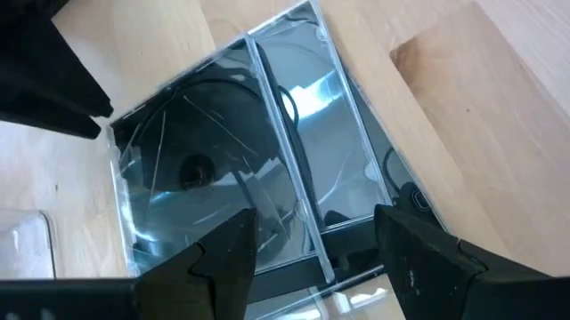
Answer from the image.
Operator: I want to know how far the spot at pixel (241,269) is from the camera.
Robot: 8.1 centimetres from the camera.
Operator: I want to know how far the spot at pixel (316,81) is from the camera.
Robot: 14.9 centimetres from the camera.
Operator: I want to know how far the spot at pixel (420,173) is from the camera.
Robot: 13.4 centimetres from the camera.
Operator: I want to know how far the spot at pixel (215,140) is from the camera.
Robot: 17.0 centimetres from the camera.
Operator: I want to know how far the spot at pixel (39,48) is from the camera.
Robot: 15.9 centimetres from the camera.
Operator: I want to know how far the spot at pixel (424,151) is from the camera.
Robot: 13.5 centimetres from the camera.
